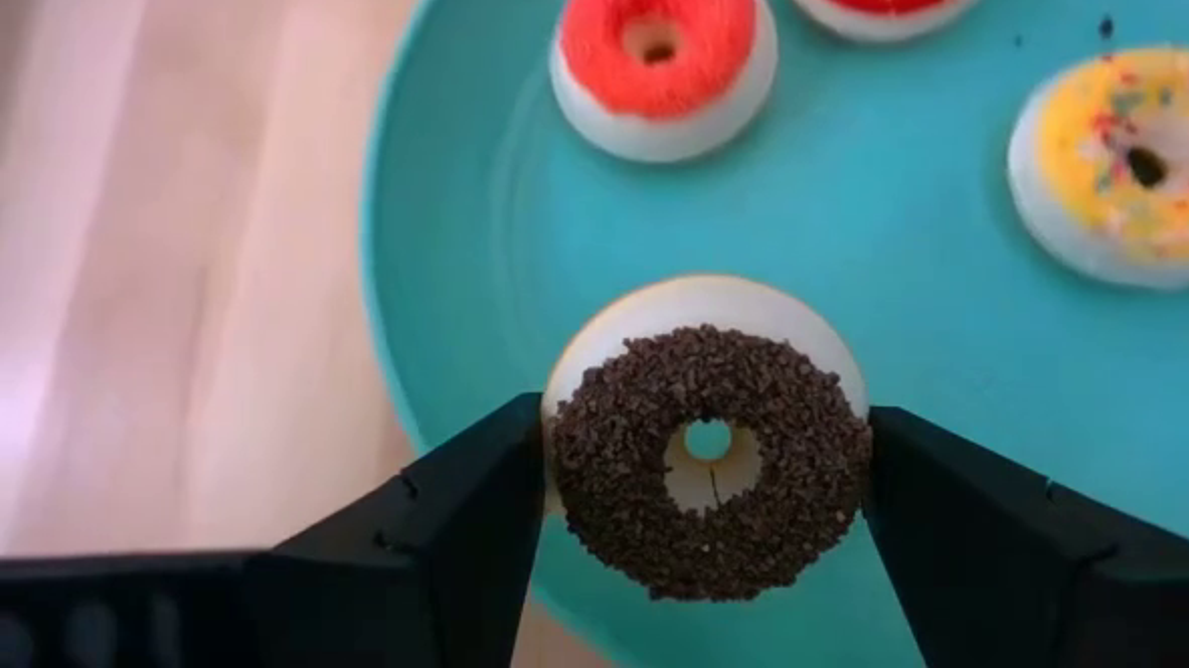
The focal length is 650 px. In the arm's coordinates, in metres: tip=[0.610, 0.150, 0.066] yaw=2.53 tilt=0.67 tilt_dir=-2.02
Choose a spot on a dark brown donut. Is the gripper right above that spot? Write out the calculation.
Dark brown donut: at (709, 459)
Spot straight below the gripper: (709, 424)
Error right in the image: about 0.000 m
Error up in the image: about -0.006 m
Image right, in the arm's axes = (cos(yaw), sin(yaw)) = (cos(2.53), sin(2.53)) = (-0.819, 0.574)
Image up, in the arm's axes = (-sin(yaw), cos(yaw)) = (-0.574, -0.819)
Move = error right * image right + error up * image up = 0.000 * (-0.819, 0.574) + (-0.006) * (-0.574, -0.819) = (0.003, 0.005) m
New position = tip + move = (0.610, 0.150) + (0.003, 0.005) = (0.613, 0.155) m
Length of the move = sqrt(0.003^2 + 0.005^2) = 0.006 m
Lined up (within 0.02 m)? 0.006 < 0.02, so yes
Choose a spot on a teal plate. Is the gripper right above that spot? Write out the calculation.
Teal plate: at (463, 206)
Spot straight below the gripper: (709, 424)
Error right in the image: about -0.053 m
Error up in the image: about 0.051 m
Image right, in the arm's axes = (cos(yaw), sin(yaw)) = (cos(2.53), sin(2.53)) = (-0.819, 0.574)
Image up, in the arm's axes = (-sin(yaw), cos(yaw)) = (-0.574, -0.819)
Move = error right * image right + error up * image up = -0.053 * (-0.819, 0.574) + 0.051 * (-0.574, -0.819) = (0.014, -0.072) m
New position = tip + move = (0.610, 0.150) + (0.014, -0.072) = (0.624, 0.078) m
Length of the move = sqrt(0.014^2 + (-0.072)^2) = 0.073 m
Lined up (within 0.02 m)? 0.073 >= 0.02, so no
